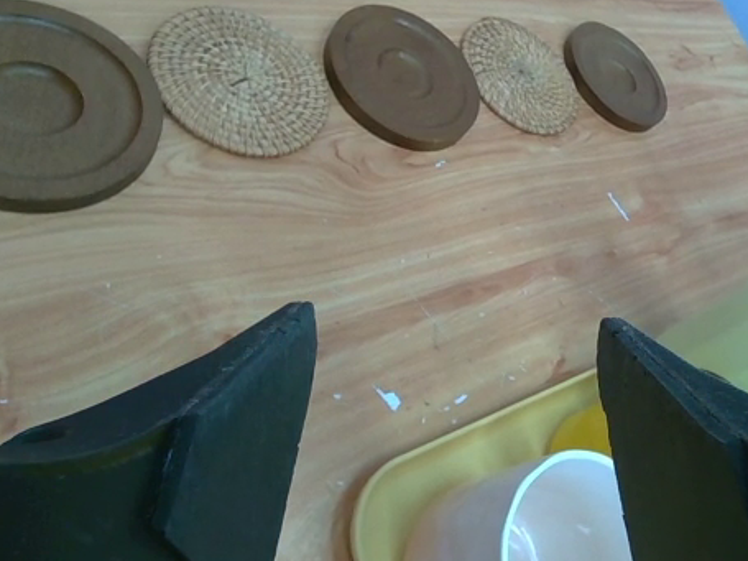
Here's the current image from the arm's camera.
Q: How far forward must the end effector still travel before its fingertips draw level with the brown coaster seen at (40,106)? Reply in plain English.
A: Approx. 14.9 centimetres.
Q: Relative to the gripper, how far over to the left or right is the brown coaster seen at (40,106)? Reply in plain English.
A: Maybe 19.4 centimetres to the left.
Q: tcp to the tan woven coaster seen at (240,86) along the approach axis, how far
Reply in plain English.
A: The tan woven coaster seen at (240,86): 21.0 centimetres.
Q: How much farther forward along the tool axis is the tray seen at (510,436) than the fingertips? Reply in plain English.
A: Still 6.3 centimetres.
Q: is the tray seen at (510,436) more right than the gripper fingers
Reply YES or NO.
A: YES.
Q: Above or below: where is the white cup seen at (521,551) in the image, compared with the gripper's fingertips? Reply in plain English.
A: In the image, the white cup seen at (521,551) is below the gripper's fingertips.
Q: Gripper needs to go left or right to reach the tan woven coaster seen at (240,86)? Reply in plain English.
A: For the tan woven coaster seen at (240,86), it's left.
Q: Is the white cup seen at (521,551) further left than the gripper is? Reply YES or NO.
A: NO.
